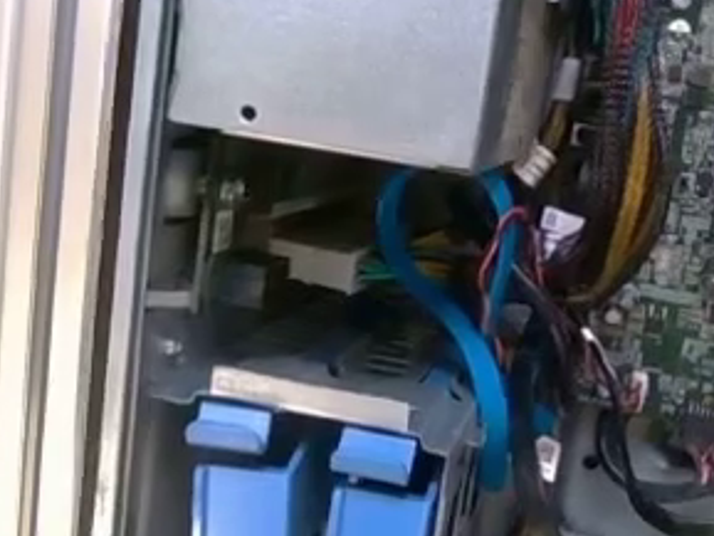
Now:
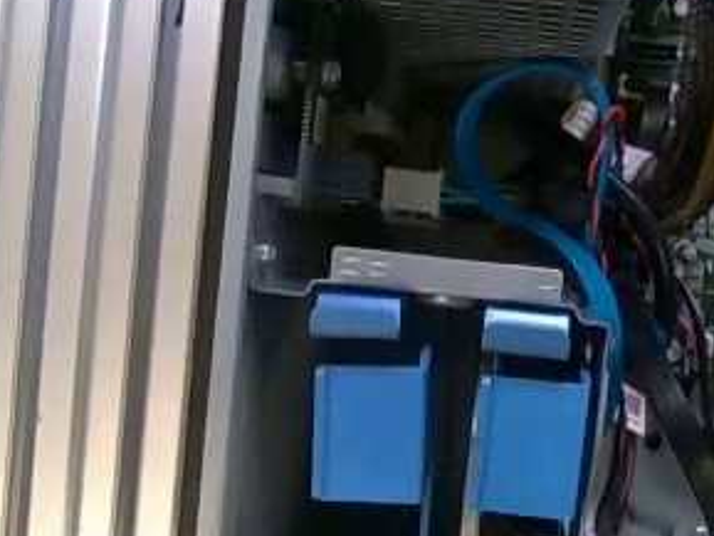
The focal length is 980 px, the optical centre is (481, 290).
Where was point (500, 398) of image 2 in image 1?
[349, 508]
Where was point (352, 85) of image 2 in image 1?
[258, 193]
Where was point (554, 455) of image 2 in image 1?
out of view
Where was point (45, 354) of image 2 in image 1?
[52, 332]
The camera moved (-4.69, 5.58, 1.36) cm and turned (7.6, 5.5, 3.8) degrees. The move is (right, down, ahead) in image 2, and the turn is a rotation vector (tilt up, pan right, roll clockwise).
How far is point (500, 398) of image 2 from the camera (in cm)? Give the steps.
In image 1: (349, 508)
Lens distortion: small
Without the rotation = (349, 508) rotated by (-7.6, -5.5, -3.8) degrees = (264, 667)
Disparity in y = 667 - 398 = 269 px
Pixels from centre = 667 - 290 = 377 px
Depth = (focal length * move down - pixels from centre * move ahead) / disparity = (980 * 5.58 - 377 * 1.36) / 269 = (5468.4 - 512.72) / 269 = 4955.68 / 269 = 18.4 cm
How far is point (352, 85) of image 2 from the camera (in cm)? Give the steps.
In image 1: (258, 193)
Lens distortion: small
Without the rotation = (258, 193) rotated by (-7.6, -5.5, -3.8) degrees = (156, 341)
Disparity in y = 341 - 85 = 256 px
Pixels from centre = 341 - 290 = 51 px
Depth = (focal length * move down - pixels from centre * move ahead) / disparity = (980 * 5.58 - 51 * 1.36) / 256 = (5468.4 - 69.36) / 256 = 5399.04 / 256 = 21.1 cm
